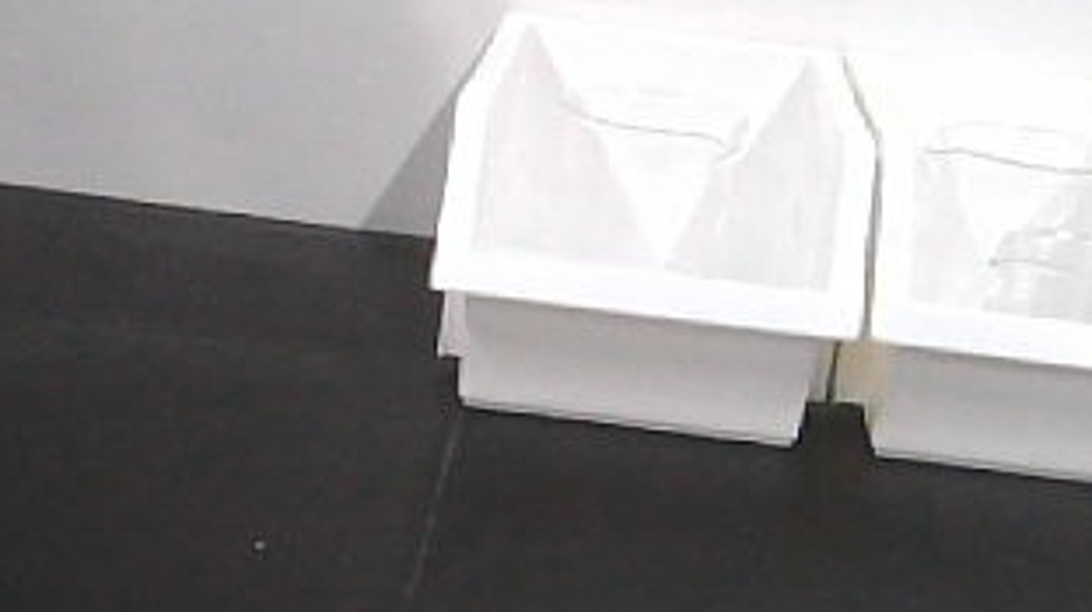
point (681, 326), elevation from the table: 4.5 cm
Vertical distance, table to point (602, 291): 5.8 cm
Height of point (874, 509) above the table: 0.0 cm
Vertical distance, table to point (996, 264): 7.8 cm
